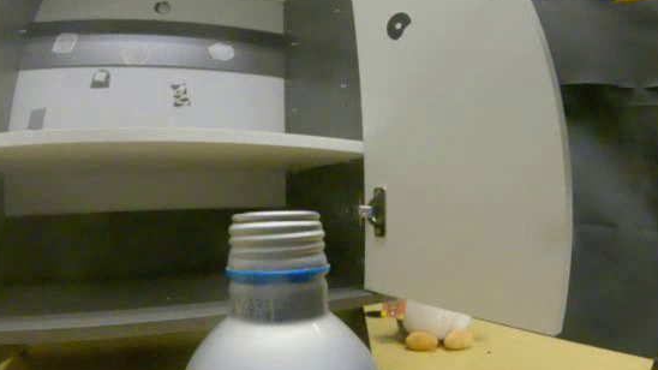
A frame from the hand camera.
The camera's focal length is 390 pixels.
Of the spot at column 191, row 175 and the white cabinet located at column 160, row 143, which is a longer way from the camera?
the spot at column 191, row 175
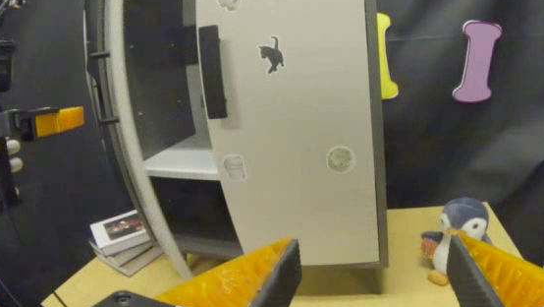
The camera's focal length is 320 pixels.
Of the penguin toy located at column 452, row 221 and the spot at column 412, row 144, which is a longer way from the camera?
the spot at column 412, row 144
